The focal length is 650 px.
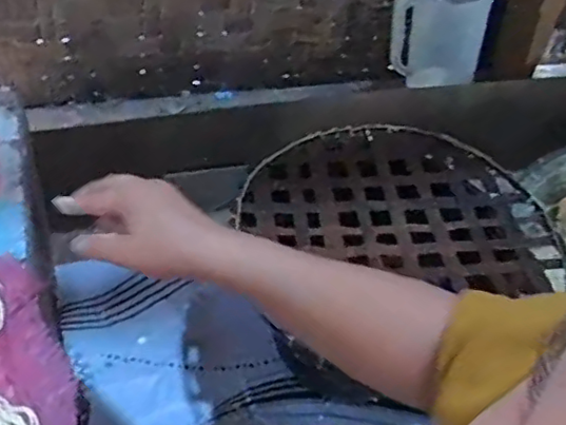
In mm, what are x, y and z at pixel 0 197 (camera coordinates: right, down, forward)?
(-267, -14, 608)

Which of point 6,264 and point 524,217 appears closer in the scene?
point 6,264

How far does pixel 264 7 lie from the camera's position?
927 millimetres

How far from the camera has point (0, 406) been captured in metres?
0.455

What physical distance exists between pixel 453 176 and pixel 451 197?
2.9 cm

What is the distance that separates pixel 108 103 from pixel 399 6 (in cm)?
45.1

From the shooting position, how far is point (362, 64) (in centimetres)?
100.9

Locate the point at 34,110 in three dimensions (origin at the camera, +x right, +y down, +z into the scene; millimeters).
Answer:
(-362, -149, 936)

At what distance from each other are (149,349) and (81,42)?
1.416 feet

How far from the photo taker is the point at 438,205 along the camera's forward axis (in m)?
0.695

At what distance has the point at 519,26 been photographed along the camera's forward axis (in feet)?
3.490

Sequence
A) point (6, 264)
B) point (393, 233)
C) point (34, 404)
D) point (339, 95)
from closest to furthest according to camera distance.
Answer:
point (34, 404)
point (6, 264)
point (393, 233)
point (339, 95)

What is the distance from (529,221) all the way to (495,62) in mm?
512

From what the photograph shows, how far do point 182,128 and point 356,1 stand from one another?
0.328 metres

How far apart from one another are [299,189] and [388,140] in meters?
0.133

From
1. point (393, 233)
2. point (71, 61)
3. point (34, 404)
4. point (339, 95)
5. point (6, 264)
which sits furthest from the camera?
point (339, 95)

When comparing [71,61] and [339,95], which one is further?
[339,95]

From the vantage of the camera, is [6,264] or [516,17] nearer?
[6,264]

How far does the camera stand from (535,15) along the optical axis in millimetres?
1050

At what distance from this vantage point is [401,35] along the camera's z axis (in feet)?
3.198

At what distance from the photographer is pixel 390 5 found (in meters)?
0.954

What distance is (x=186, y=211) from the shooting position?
476 mm

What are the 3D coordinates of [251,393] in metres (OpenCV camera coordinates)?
(-0.037, 0.208, 0.757)
